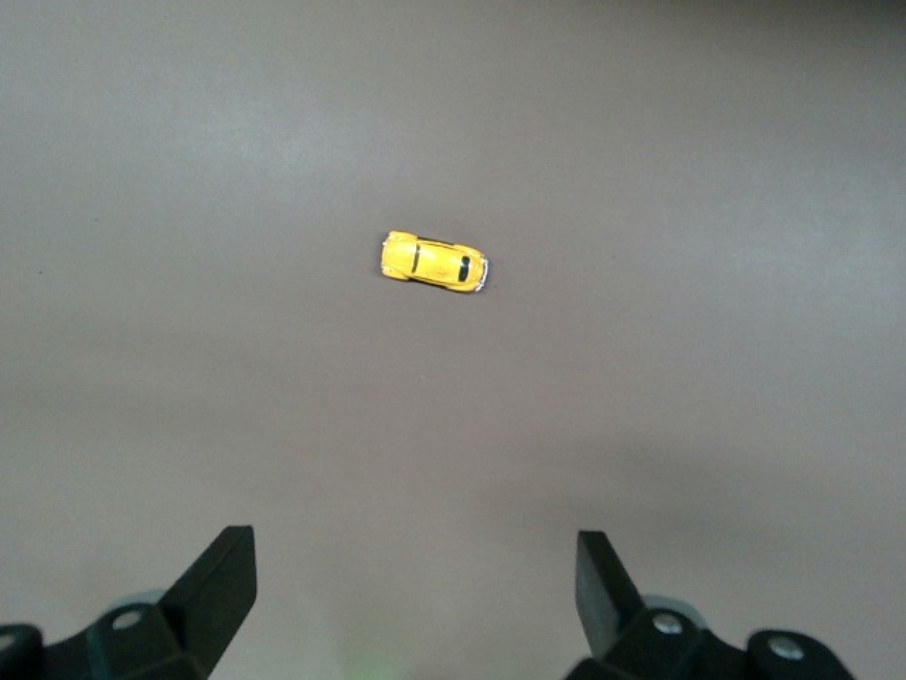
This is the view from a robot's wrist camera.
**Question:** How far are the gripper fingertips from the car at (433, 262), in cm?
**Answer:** 40.8

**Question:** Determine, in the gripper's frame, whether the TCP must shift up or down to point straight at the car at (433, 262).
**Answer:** up

